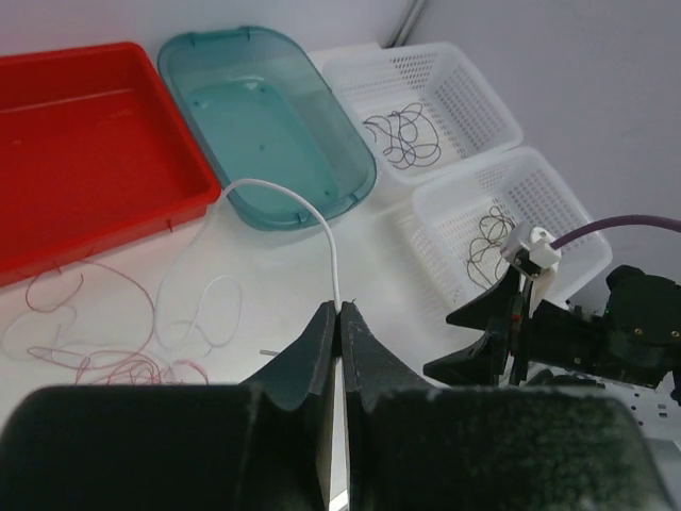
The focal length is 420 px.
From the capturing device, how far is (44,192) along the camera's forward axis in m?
0.572

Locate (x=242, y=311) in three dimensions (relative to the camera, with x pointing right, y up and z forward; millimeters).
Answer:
(-128, -63, 597)

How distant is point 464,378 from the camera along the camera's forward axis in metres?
0.411

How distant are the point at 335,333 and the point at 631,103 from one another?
0.763 meters

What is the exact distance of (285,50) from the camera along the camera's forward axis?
2.401 feet

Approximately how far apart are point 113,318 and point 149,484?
1.909ft

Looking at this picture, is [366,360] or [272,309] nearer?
[366,360]

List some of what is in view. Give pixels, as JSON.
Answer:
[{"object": "white cable", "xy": [285, 190]}]

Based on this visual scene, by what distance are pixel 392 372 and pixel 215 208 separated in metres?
0.605

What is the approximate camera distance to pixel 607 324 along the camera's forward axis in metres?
0.321

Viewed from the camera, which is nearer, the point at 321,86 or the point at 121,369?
the point at 121,369

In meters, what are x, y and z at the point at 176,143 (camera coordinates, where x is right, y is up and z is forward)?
(-0.231, 0.185, 0.617)

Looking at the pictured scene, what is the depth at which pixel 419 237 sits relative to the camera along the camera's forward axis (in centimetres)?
69.3

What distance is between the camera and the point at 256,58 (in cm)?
74.2

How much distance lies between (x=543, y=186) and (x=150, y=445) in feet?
2.928

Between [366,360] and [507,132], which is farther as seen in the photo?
[507,132]

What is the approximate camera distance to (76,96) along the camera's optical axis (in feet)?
2.085

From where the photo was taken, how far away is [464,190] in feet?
2.480
